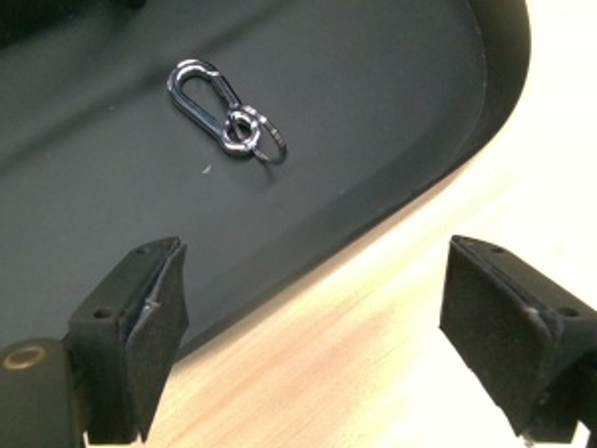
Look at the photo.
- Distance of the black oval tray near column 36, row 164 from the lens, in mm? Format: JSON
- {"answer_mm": 176}
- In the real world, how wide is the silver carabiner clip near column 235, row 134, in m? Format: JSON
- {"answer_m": 0.021}
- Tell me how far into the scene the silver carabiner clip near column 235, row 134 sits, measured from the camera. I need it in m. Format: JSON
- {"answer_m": 0.189}
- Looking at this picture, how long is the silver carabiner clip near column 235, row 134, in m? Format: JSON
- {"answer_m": 0.059}
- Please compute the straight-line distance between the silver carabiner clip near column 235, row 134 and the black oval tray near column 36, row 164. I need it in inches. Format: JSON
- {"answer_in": 3.3}
